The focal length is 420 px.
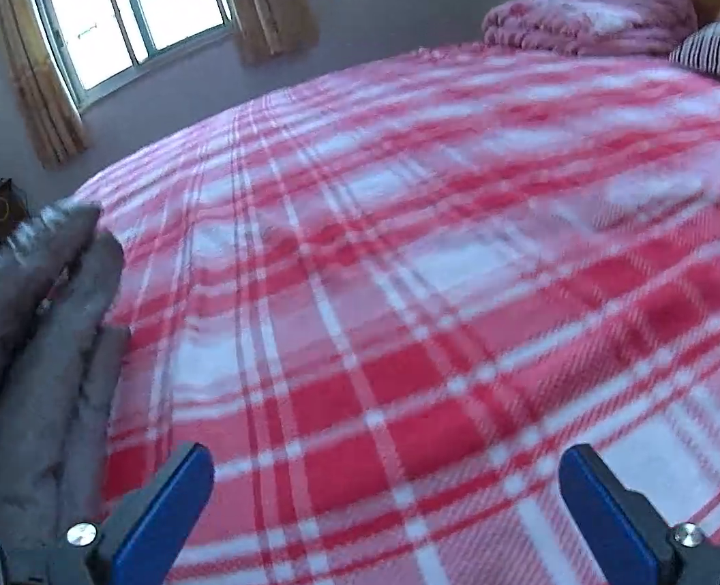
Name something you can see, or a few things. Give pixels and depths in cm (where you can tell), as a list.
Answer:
- jacket (7, 353)
- folded pink blanket (587, 21): 72.5 cm

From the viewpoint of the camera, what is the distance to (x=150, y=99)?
183.0 centimetres

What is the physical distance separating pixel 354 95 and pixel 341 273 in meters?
0.653

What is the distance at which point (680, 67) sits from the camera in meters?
0.606

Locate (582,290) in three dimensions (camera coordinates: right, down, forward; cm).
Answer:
(12.0, -0.3, 20.3)

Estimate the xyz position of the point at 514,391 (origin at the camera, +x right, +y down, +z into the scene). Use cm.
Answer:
(6.7, 4.3, 17.0)

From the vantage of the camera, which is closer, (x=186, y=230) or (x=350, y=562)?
(x=350, y=562)

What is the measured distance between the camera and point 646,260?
204mm

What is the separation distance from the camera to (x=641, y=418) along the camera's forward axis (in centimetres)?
13.7

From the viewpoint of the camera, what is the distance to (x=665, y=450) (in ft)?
0.399

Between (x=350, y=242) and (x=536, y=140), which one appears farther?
(x=536, y=140)

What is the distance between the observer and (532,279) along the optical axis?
22.3 centimetres

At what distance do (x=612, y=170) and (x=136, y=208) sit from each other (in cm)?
65.3

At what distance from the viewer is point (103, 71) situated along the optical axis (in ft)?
5.702

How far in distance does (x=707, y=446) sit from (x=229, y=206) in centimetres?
46.9

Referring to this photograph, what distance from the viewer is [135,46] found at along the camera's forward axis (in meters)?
1.721

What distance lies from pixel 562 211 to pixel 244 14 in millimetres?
2038

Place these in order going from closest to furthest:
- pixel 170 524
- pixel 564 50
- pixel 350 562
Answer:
pixel 170 524, pixel 350 562, pixel 564 50
